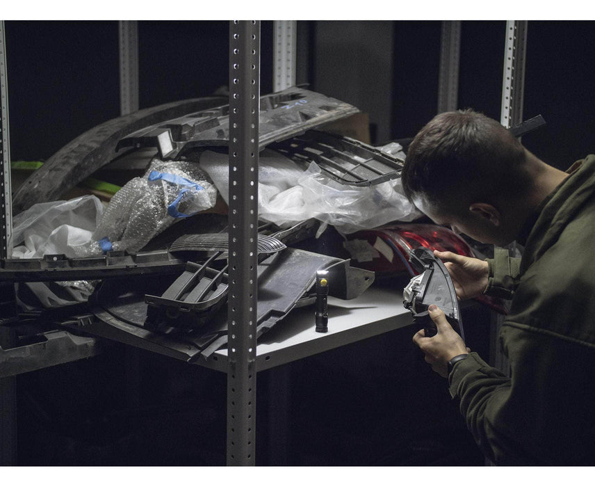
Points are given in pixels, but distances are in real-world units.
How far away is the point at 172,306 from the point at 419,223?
97cm

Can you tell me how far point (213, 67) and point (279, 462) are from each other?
1.63 m

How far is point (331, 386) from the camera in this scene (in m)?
2.35

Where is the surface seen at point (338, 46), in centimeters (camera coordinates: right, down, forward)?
(21, -99, 330)

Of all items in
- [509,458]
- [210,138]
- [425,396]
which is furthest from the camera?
[425,396]

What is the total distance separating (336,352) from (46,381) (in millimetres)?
993

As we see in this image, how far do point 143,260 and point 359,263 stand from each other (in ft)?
2.16

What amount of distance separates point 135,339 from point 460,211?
2.50ft

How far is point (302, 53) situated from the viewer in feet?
9.87

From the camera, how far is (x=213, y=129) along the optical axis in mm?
1877

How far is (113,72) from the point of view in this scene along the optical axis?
2.56m

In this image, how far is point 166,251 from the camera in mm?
1628

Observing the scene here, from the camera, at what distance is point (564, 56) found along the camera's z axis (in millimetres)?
2275

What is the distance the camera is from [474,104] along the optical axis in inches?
104

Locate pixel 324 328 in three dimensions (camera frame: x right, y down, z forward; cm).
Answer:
(6, 20, 151)

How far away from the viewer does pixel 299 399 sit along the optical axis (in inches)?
92.7

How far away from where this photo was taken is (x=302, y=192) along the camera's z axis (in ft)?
5.96

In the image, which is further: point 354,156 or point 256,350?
point 354,156

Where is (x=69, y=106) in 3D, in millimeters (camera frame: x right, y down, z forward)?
(-860, -516, 2479)

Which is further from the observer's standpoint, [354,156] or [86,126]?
[86,126]

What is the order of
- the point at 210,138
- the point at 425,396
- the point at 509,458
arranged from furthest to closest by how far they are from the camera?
the point at 425,396, the point at 210,138, the point at 509,458

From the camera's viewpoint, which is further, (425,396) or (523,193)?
(425,396)

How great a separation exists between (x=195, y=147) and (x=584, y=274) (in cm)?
116
